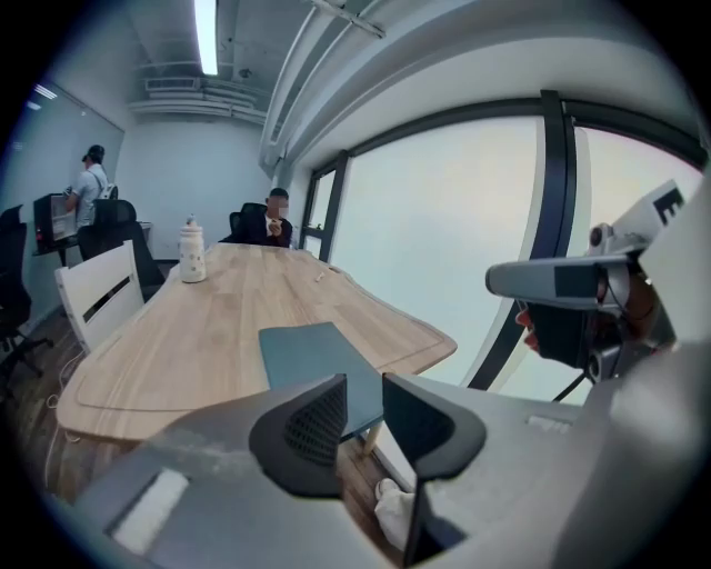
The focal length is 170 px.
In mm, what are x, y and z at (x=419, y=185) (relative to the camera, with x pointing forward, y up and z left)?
(858, 604, -355)

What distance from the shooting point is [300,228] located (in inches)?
89.89

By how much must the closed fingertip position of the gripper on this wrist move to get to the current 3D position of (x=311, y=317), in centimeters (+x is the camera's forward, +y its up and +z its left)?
(27.7, -1.6, 12.0)

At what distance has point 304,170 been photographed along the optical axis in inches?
78.12

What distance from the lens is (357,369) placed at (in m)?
0.251

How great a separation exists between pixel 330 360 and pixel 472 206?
84.1 centimetres

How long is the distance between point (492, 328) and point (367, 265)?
3.005 feet

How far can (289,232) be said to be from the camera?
1.378m

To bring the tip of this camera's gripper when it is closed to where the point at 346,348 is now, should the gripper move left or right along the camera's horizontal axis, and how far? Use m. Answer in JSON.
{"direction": "left", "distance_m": 0.031}

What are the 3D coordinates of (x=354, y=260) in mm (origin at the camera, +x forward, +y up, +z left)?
(1396, 232, 30)

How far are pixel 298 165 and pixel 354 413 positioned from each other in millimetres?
2594

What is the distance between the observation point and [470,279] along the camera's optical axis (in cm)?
66.6

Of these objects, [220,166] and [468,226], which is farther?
[220,166]

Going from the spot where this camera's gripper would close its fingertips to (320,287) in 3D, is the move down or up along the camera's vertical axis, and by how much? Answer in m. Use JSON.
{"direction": "up", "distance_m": 0.056}

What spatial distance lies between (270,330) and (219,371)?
4.73 inches

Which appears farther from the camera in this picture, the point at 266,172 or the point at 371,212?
the point at 266,172

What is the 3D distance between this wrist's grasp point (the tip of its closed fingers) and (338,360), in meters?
0.171

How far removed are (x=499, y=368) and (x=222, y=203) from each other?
3.822 metres

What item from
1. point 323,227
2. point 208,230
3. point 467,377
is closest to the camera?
point 467,377

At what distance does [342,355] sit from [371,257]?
1.012 meters

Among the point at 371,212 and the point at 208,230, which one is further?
the point at 208,230

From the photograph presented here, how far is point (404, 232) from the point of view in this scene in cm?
96.6

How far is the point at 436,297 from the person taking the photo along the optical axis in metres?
0.812

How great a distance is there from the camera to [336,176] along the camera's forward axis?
4.760ft

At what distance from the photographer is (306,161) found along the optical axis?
5.671ft

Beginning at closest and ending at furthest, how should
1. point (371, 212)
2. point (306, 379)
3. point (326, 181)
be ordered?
1. point (306, 379)
2. point (371, 212)
3. point (326, 181)

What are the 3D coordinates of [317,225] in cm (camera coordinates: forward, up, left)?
(207.7, 82.5, 54.1)
